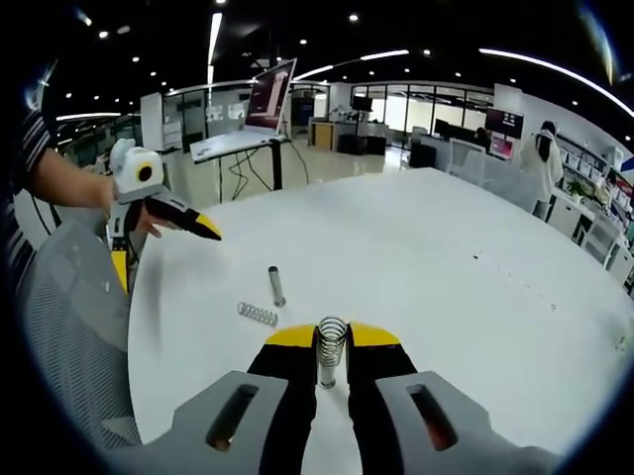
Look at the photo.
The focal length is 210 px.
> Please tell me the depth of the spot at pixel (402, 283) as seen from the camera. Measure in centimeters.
29 centimeters
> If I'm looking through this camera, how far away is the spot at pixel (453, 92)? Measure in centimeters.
366 centimeters
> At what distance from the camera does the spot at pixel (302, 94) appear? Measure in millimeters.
4966 millimeters
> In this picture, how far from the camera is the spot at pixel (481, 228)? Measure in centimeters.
46 centimeters
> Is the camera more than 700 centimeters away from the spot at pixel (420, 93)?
no
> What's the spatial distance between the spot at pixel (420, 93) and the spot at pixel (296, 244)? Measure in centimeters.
597 centimeters
